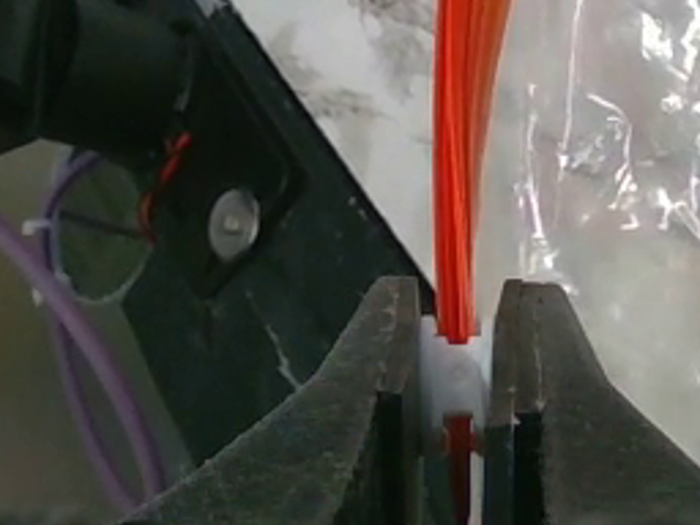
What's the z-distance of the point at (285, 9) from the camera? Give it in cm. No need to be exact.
49cm.
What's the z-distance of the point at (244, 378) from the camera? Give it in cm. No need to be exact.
47cm.
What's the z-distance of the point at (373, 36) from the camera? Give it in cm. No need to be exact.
44cm.
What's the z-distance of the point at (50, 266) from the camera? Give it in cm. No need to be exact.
58cm.
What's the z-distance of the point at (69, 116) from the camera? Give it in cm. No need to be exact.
48cm.
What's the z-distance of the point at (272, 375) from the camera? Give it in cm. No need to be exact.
45cm.
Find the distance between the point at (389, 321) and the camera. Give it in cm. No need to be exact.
12cm.
